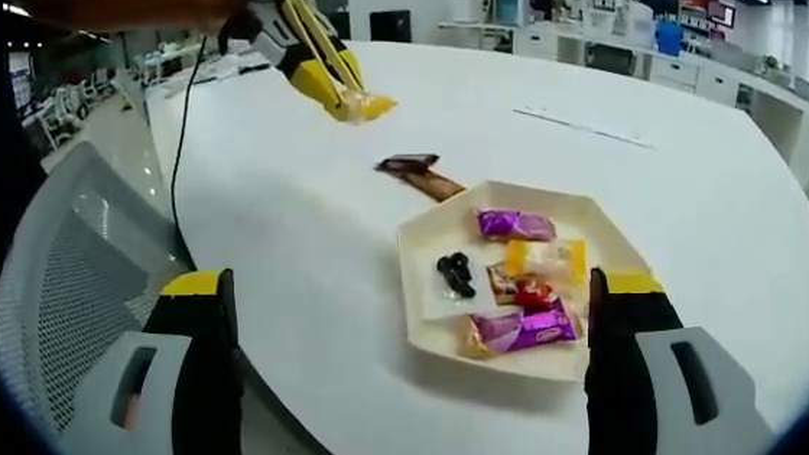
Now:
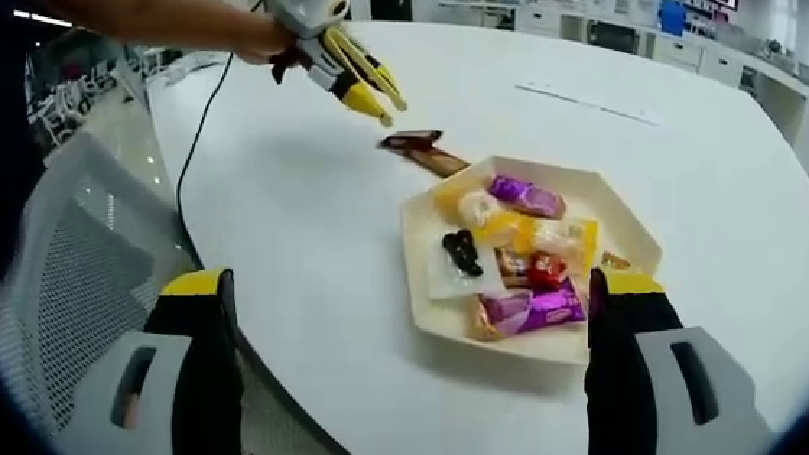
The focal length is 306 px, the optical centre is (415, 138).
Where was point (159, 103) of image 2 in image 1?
[158, 115]
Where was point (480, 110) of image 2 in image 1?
[476, 134]
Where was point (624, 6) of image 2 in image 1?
[621, 27]
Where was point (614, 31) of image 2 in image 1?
[612, 52]
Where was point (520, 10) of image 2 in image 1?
[518, 32]
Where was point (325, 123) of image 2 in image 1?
[323, 144]
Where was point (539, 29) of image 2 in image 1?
[537, 52]
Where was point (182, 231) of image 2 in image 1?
[179, 243]
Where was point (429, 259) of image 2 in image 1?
[424, 280]
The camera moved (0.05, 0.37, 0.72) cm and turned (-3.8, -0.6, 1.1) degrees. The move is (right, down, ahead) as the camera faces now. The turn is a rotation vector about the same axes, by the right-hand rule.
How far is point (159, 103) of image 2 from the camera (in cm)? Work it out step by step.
Match in image 1: (158, 115)
Lens distortion: too large to triangulate
Depth by eye ≈ 69.3 cm
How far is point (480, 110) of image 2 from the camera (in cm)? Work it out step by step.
Match in image 1: (476, 134)
Lens distortion: small
With the camera's turn undone = (476, 134) rotated by (3.8, 0.6, -1.1) degrees = (479, 112)
Disparity in y = 112 - 110 = 2 px, too small to triangulate
Depth by eye ≈ 48.4 cm
